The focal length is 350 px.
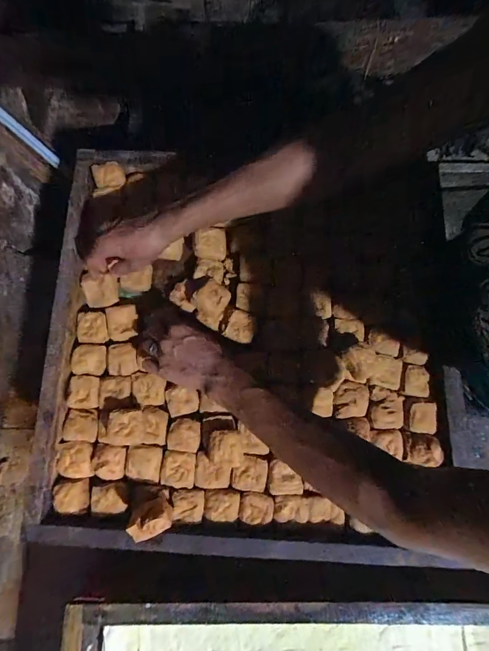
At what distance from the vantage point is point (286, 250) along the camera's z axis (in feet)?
1.888

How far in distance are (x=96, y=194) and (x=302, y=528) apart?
60.1 centimetres

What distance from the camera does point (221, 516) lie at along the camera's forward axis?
0.475 meters

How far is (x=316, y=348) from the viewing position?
53.2 cm

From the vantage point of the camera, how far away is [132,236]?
17.50 inches

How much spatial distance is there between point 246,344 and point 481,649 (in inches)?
20.20

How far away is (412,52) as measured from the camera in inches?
26.82

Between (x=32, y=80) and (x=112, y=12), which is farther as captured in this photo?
(x=112, y=12)

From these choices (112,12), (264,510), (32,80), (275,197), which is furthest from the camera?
(112,12)

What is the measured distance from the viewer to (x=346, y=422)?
50.1 centimetres

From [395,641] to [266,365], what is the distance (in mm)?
397

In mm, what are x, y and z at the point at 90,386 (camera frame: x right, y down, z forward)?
(-232, 92, 519)

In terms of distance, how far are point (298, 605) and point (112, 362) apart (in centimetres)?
40.7

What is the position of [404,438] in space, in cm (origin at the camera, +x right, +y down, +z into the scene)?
(23.4, 16.5, 50.5)

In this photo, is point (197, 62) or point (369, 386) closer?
point (369, 386)

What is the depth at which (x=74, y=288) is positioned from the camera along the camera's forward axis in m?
0.546

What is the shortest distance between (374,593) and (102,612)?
1.104 ft

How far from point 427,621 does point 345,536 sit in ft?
0.422

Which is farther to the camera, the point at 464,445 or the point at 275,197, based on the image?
the point at 464,445

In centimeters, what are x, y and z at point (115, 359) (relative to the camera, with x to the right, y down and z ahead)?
(-19.5, 5.2, 52.4)

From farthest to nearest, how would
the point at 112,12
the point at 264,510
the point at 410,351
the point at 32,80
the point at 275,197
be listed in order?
the point at 112,12 → the point at 32,80 → the point at 410,351 → the point at 264,510 → the point at 275,197

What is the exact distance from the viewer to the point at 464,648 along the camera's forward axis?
461 millimetres

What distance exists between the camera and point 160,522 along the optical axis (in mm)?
434
